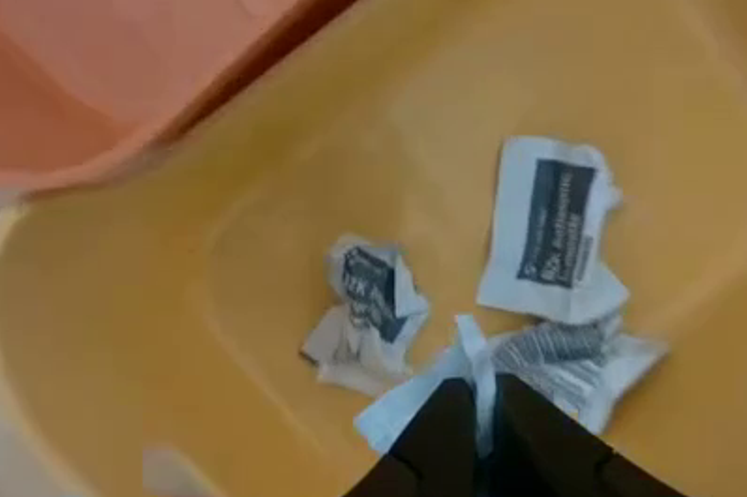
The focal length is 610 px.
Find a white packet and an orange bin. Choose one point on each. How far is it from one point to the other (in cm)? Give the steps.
White packet: pixel (548, 280), depth ~ 18.0 cm
Orange bin: pixel (27, 64), depth ~ 15.7 cm
Difference in the image plane ~ 15.2 cm
Depth difference = 18.0 - 15.7 = 2.3 cm
Straight-line distance = sqrt(difference in the image plane**2 + depth difference**2) = sqrt(15.2**2 + 2.3**2) = 15.4 cm
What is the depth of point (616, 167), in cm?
18.2
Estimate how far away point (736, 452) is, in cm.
14.7
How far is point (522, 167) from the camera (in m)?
0.177
